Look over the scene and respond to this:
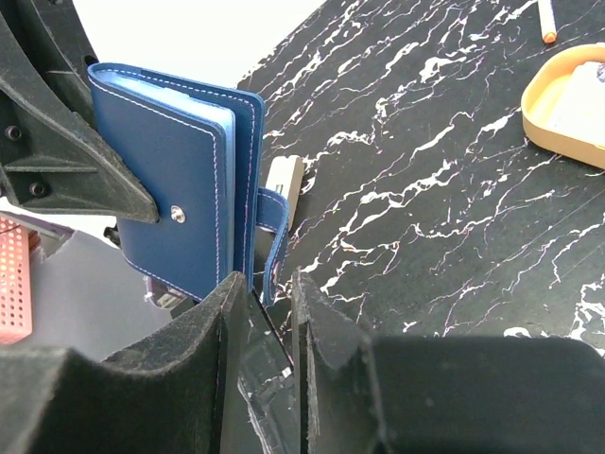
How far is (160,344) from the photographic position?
7.9 centimetres

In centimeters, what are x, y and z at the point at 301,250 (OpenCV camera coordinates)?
(-0.2, 2.9, 51.7)

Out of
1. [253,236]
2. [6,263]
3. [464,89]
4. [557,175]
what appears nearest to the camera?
[253,236]

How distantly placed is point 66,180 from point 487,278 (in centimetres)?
37.2

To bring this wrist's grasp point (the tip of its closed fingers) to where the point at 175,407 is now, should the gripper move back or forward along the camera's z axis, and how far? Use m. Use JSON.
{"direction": "back", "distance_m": 0.090}

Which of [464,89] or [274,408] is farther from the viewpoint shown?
[464,89]

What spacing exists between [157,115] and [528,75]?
1.514 feet

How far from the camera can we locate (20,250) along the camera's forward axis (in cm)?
76.6

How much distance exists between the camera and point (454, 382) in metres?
0.032

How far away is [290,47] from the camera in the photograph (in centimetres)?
67.7

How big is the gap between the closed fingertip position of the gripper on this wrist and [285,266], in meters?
0.369

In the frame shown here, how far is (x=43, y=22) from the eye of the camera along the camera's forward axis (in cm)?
18.1

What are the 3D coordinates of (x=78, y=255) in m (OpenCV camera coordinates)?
(-0.407, 0.052, 0.728)

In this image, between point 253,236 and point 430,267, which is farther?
point 430,267

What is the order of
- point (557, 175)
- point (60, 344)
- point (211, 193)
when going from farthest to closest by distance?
point (60, 344), point (557, 175), point (211, 193)

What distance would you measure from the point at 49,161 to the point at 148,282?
45.5 cm

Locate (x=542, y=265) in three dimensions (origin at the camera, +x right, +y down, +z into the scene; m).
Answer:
(0.225, 0.036, 0.391)

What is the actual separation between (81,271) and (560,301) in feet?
2.315

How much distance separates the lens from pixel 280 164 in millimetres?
549

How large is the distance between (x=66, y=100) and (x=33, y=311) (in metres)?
0.691

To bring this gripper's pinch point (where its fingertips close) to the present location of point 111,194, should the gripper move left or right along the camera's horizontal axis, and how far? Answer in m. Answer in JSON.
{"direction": "left", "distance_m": 0.077}

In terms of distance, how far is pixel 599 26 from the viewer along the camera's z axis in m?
0.455

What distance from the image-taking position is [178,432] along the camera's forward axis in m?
0.061

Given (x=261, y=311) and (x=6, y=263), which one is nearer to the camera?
(x=261, y=311)

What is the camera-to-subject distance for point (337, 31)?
64.1 centimetres

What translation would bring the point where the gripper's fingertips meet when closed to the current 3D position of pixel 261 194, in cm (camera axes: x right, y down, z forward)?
(-0.4, -3.3, 2.6)

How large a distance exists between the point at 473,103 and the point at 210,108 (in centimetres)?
42.0
